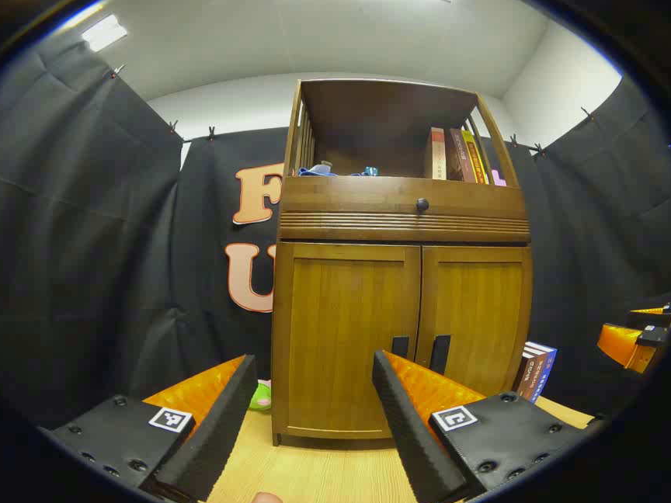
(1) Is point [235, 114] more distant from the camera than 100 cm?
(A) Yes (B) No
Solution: (A)
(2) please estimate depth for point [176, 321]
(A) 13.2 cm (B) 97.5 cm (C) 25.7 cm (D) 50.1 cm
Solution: (B)
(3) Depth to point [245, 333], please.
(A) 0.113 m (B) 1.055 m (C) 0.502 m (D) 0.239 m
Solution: (B)
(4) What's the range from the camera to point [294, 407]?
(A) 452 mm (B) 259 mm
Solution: (A)
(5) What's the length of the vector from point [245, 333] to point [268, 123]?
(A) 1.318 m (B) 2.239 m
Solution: (A)
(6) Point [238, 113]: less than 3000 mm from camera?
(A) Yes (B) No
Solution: (A)
